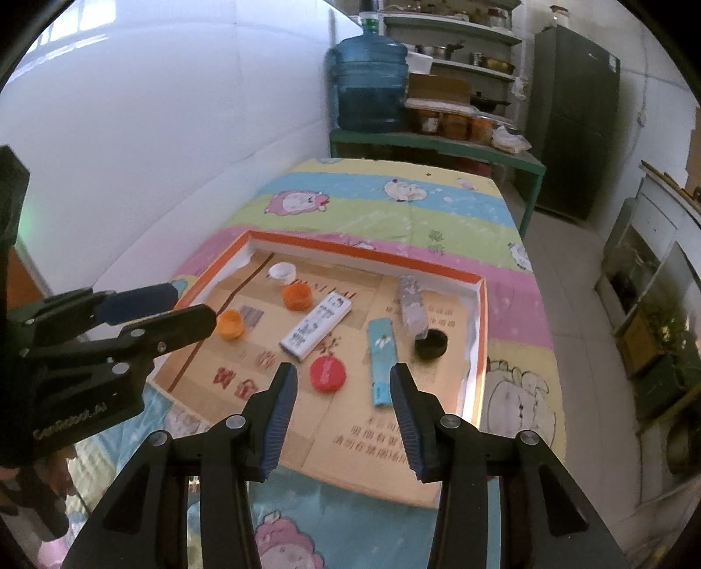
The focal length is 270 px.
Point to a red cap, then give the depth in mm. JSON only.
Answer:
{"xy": [327, 372], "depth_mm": 213}

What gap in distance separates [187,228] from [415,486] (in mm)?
435

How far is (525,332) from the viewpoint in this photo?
0.818 feet

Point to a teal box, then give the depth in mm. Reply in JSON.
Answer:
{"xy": [380, 360], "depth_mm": 221}

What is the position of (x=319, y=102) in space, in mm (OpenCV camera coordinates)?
(-85, -641, 711)

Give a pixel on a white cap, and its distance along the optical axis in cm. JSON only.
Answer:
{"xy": [282, 272], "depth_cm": 30.4}

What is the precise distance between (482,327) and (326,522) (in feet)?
0.68

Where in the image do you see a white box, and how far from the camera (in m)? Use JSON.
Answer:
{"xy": [316, 326], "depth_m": 0.244}

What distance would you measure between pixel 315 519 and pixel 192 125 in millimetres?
499

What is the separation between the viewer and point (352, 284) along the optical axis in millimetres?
303

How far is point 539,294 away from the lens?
28.9cm

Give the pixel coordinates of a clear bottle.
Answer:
(412, 306)

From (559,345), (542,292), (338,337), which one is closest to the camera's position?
(338,337)

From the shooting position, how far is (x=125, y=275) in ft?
0.86

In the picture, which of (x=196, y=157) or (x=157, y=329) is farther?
(x=196, y=157)

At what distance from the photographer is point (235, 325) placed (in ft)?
0.82

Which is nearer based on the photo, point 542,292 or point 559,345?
point 559,345

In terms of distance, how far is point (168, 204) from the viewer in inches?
12.21

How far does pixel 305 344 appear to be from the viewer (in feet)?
0.76

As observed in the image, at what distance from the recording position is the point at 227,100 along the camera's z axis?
350mm

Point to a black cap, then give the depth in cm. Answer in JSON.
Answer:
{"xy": [432, 344], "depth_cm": 22.5}

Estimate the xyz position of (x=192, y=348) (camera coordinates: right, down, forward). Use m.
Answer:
(-0.159, 0.052, 0.245)

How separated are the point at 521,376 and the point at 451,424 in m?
0.20
